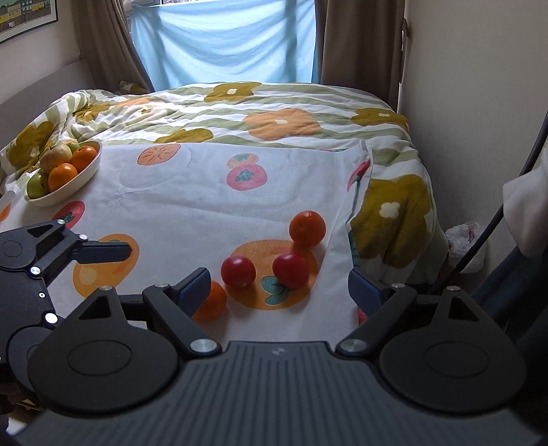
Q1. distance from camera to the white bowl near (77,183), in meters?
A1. 0.332 m from the camera.

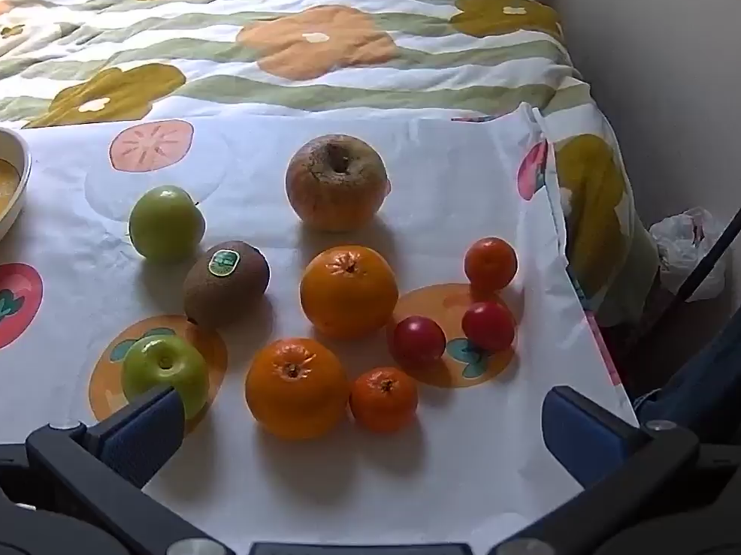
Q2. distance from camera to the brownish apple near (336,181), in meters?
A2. 0.383 m from the camera.

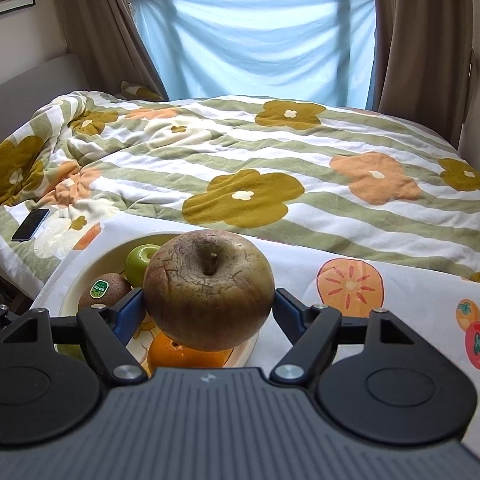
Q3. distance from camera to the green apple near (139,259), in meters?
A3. 0.265 m from the camera.

